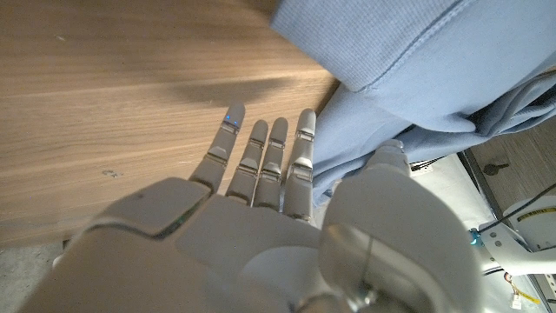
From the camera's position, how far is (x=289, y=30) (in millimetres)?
117

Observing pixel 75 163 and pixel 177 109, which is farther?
pixel 75 163

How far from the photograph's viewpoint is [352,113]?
0.22m

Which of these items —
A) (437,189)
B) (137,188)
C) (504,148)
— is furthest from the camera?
(504,148)

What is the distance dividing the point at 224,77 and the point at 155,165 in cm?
19.4

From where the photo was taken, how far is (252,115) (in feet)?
0.73

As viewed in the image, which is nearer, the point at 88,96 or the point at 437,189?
the point at 88,96

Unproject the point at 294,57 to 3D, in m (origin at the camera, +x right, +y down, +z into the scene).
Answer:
(0.011, -0.082, 0.162)

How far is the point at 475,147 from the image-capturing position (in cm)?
166.5

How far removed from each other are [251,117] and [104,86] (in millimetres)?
127

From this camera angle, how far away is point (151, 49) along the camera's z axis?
0.13 metres

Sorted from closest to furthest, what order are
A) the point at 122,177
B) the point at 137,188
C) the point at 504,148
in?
the point at 122,177, the point at 137,188, the point at 504,148

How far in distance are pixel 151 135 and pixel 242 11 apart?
162mm

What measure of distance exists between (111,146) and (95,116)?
0.06 meters

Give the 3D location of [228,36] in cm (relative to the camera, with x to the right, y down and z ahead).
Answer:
(-3.7, -7.9, 13.2)

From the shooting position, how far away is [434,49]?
12.4cm

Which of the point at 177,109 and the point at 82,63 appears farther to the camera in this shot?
the point at 177,109

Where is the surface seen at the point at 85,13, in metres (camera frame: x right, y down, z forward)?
(-0.103, -0.073, 0.101)

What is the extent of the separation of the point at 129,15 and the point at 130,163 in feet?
0.67

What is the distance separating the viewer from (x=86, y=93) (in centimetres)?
14.5

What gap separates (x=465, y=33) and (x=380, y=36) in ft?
0.18

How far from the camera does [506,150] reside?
1.50 meters

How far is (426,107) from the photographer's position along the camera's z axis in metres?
0.19
